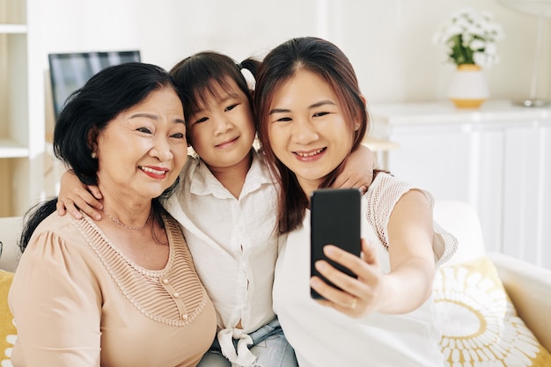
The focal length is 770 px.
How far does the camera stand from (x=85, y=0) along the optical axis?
2.99m

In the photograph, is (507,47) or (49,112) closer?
(49,112)

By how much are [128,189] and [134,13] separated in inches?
69.6

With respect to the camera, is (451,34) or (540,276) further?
(451,34)

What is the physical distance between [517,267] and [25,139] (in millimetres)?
1674

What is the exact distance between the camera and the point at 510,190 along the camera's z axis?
331 cm

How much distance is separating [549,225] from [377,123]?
94 centimetres

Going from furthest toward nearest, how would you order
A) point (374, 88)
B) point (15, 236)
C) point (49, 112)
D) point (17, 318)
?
point (374, 88)
point (49, 112)
point (15, 236)
point (17, 318)

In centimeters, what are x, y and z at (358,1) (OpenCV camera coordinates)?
(37, -82, 344)

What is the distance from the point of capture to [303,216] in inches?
62.4

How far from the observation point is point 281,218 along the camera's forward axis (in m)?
1.59

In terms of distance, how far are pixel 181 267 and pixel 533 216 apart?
2257 mm

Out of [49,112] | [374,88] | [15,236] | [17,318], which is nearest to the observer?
[17,318]

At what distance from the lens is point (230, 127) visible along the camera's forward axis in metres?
1.54

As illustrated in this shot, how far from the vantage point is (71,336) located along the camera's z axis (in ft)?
4.32

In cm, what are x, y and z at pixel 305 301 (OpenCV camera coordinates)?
(6, 23, 151)

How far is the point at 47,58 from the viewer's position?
288 centimetres

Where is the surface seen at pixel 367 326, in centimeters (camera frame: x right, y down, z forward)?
(18, 27, 147)

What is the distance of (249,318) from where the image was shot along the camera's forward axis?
5.22 ft

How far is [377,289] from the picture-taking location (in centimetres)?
103

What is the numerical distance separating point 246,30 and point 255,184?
5.87 feet

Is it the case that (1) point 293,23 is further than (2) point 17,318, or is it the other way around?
(1) point 293,23

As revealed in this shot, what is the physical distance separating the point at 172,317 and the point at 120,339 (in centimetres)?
11
